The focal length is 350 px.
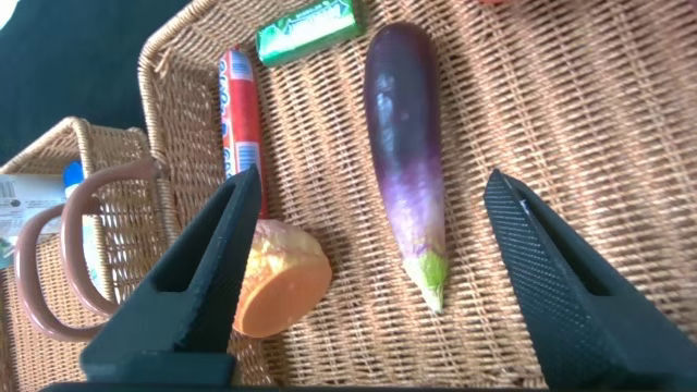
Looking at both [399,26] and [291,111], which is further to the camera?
[291,111]

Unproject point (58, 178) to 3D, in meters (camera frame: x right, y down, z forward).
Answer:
(-0.313, -0.024, 0.380)

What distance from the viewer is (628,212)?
0.181 m

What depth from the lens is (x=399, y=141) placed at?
20.0 cm

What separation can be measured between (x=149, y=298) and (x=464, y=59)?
0.216m

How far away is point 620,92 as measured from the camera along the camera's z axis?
0.603 ft

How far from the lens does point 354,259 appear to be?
256 millimetres

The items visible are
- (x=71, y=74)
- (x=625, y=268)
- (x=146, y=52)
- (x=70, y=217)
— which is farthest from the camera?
(x=71, y=74)

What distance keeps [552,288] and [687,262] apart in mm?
142

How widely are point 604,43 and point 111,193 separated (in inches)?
15.00

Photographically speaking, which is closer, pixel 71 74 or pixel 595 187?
pixel 595 187

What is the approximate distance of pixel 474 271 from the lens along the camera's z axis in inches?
8.54

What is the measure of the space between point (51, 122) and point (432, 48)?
0.508m

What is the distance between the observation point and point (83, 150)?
0.982ft

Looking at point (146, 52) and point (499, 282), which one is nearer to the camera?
point (499, 282)

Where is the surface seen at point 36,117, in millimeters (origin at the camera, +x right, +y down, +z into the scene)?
(-425, -113, 480)

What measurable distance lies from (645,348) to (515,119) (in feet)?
0.547

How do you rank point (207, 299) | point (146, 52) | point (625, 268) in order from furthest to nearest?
point (146, 52), point (625, 268), point (207, 299)

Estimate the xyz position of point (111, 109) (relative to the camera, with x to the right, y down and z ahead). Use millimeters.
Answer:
(-268, -103, 401)

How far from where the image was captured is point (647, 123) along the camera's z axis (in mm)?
179

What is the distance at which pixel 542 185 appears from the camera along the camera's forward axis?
0.200 meters

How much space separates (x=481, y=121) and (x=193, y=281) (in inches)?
7.54

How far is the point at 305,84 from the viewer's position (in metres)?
0.276
